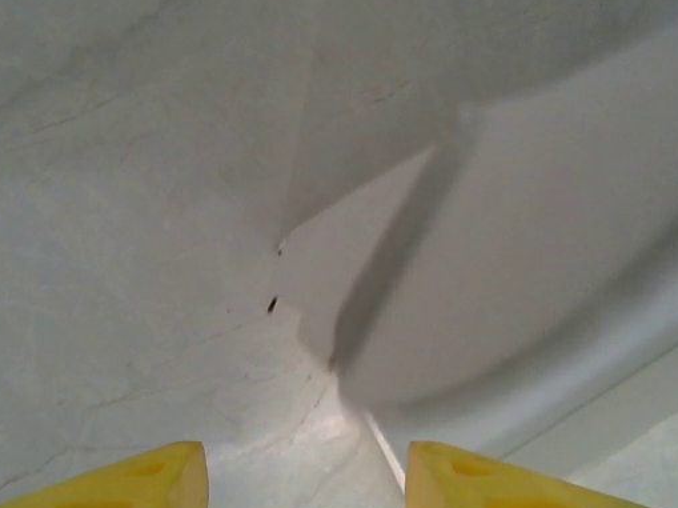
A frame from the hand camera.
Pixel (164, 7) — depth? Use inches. Its depth is about 6.8 inches.
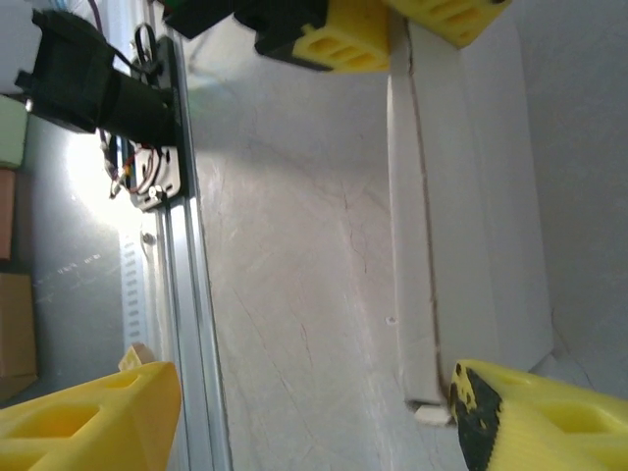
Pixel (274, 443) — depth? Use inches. Its depth is about 11.6 inches.
